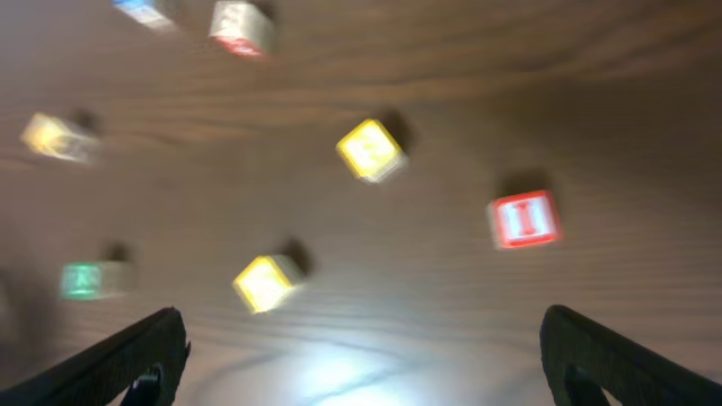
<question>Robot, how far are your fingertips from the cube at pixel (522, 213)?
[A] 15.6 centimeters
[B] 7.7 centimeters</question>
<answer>[A]</answer>
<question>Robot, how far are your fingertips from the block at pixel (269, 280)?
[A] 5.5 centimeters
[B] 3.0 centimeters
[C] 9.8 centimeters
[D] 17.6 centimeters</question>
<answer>[D]</answer>
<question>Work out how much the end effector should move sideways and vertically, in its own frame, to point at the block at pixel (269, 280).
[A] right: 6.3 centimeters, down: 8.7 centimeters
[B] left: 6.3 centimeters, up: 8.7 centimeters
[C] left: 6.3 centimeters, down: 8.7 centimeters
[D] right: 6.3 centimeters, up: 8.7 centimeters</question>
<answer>[C]</answer>
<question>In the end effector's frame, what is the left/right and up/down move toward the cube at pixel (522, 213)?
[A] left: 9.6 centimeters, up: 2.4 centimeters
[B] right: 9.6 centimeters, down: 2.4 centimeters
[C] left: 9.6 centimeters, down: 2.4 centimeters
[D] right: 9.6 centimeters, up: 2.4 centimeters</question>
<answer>[B]</answer>
